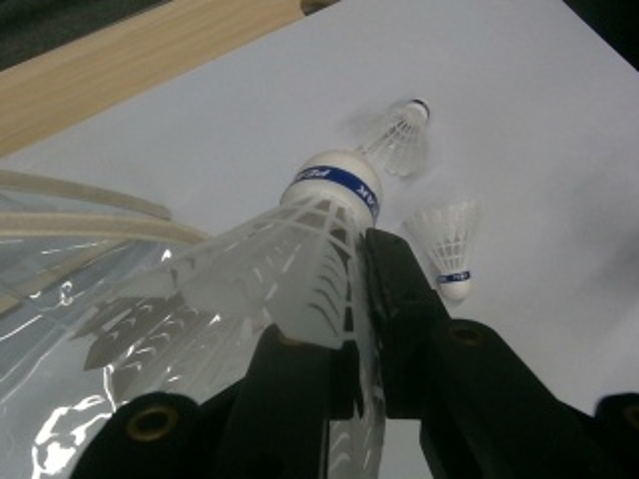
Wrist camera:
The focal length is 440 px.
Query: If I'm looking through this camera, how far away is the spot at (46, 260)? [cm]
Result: 33.1 cm.
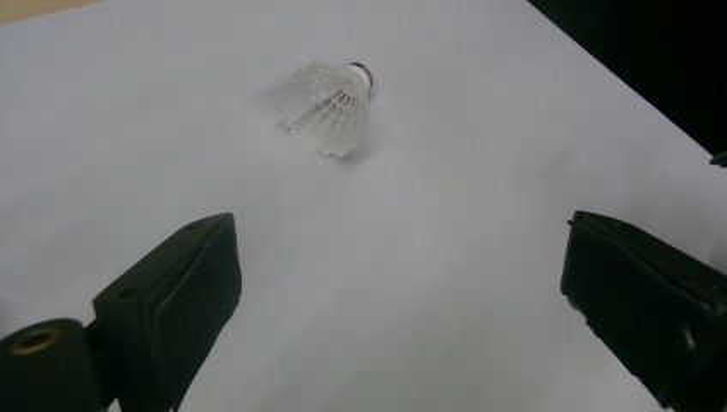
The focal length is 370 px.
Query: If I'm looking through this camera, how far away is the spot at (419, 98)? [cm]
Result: 31.2 cm.
